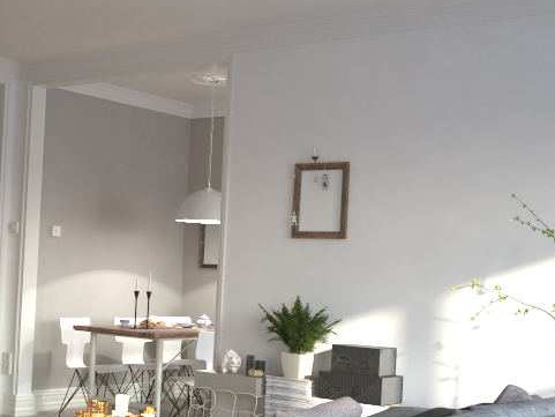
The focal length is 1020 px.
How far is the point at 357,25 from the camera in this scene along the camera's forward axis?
6.28 metres

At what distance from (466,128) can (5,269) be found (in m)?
3.96

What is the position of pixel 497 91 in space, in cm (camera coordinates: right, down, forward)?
(121, -64, 577)

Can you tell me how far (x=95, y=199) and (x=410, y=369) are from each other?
12.6 feet

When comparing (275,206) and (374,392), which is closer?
(374,392)

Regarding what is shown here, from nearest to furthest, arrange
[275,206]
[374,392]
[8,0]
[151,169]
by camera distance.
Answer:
[374,392] < [8,0] < [275,206] < [151,169]

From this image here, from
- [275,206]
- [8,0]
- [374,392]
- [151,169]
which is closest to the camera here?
[374,392]

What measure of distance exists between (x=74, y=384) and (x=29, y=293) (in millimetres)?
1043

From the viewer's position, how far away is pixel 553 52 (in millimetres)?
5611

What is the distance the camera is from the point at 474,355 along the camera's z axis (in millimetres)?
5708

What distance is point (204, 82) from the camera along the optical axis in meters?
8.59

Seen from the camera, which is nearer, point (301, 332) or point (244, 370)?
point (301, 332)

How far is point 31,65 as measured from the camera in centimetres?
795

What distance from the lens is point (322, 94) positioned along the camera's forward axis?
21.1 ft

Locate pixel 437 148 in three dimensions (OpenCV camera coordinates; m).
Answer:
(0.91, -0.34, 5.95)

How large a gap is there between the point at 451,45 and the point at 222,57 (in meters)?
1.66

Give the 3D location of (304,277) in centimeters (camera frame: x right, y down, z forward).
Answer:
(16, 43, 640)

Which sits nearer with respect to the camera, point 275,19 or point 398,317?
point 398,317

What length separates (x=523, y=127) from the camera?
5668 mm

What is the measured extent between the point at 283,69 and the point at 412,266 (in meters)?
1.57

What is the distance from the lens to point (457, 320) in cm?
579

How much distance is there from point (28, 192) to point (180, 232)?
2060 mm

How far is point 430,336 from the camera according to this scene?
19.3ft
